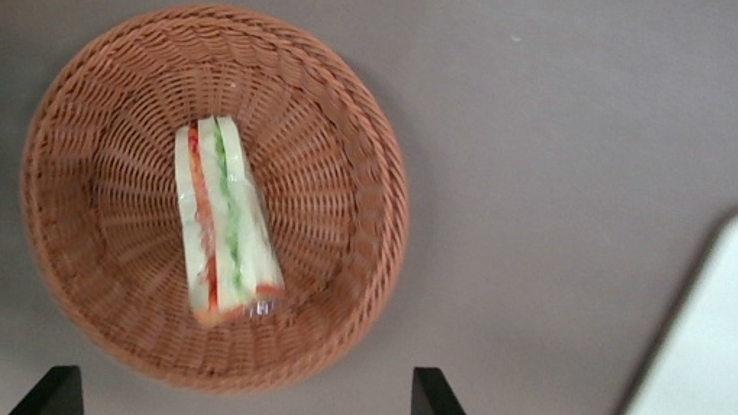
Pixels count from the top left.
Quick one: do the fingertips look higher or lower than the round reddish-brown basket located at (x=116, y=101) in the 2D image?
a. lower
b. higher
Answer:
a
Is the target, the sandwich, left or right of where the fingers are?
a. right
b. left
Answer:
b
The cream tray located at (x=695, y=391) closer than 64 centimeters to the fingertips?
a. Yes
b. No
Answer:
a
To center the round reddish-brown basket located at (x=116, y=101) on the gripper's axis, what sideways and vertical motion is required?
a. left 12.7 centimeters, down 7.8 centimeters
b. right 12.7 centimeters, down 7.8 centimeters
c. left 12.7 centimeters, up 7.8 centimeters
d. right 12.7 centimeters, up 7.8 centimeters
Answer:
c
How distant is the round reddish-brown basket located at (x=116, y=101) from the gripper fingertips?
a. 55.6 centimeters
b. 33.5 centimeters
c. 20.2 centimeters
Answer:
b
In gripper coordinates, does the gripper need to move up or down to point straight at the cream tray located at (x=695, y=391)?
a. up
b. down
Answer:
b
